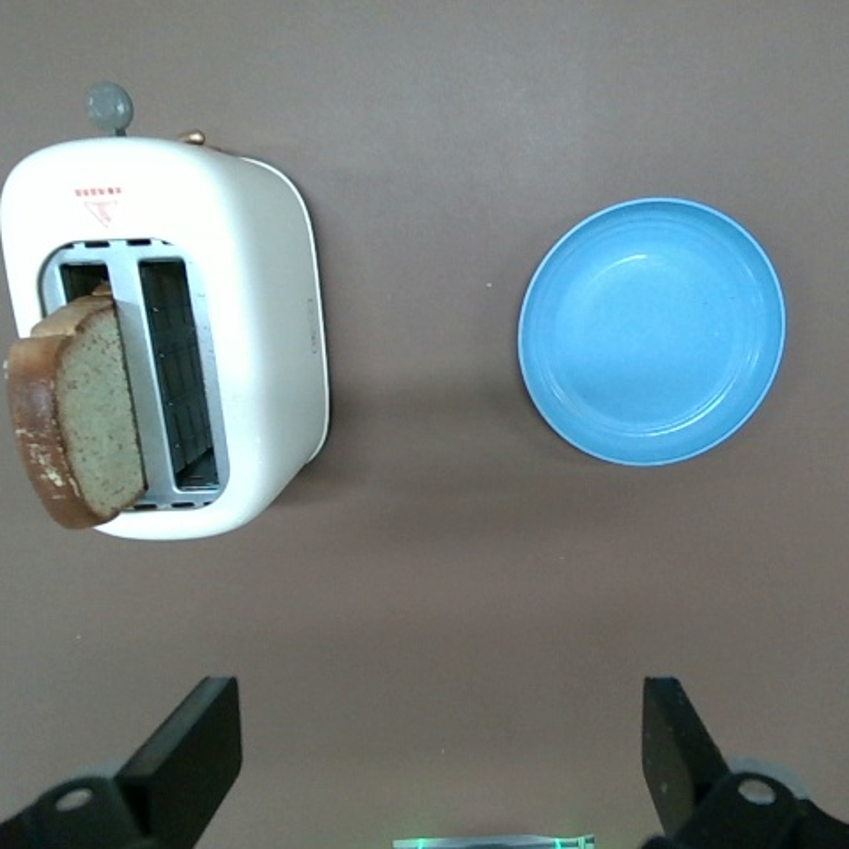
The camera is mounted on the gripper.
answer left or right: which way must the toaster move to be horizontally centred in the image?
right

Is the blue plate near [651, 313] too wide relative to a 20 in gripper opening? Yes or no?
no

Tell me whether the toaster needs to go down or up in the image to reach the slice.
down

